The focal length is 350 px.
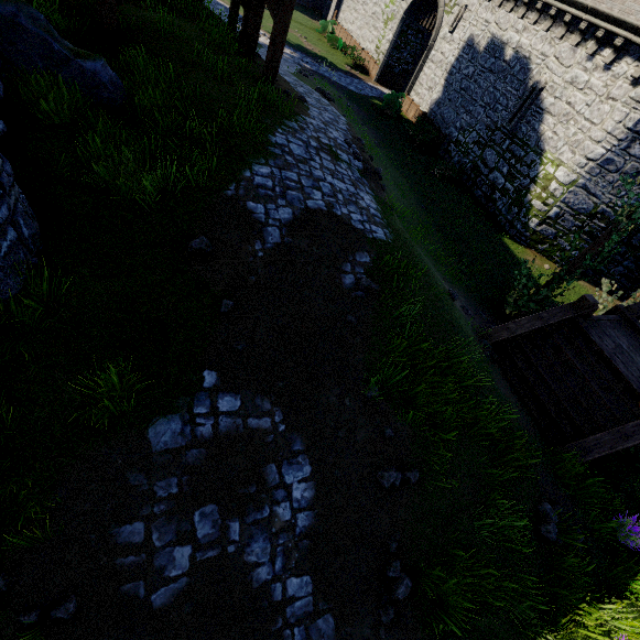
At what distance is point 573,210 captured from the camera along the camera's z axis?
16.1 metres

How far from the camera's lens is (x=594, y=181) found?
597 inches

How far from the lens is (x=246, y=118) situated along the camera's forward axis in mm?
7483

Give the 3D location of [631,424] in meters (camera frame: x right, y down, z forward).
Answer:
(6.57, 2.19, 7.46)

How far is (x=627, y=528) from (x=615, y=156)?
48.1 ft

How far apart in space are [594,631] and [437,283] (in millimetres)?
6366

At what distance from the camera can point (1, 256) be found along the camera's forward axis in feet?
13.2

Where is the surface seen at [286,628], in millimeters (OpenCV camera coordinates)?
(-391, 3704, 4349)

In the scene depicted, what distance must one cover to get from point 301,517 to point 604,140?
60.4 feet

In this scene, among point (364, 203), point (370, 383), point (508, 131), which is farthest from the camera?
point (508, 131)

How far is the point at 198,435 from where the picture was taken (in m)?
4.67

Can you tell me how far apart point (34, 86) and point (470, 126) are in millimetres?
21234

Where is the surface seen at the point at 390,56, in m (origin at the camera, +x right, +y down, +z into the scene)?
(5.62, -20.86, 27.30)

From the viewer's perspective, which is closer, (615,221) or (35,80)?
(35,80)

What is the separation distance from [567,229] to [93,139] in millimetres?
19028

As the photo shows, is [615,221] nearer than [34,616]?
No

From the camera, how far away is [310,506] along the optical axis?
4874mm

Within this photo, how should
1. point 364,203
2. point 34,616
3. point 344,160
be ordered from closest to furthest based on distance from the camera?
1. point 34,616
2. point 364,203
3. point 344,160

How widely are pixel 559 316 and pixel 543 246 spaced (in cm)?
1057

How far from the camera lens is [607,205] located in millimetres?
15442

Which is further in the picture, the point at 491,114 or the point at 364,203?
the point at 491,114

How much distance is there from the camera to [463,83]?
20663 mm

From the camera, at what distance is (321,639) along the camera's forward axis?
14.6 ft
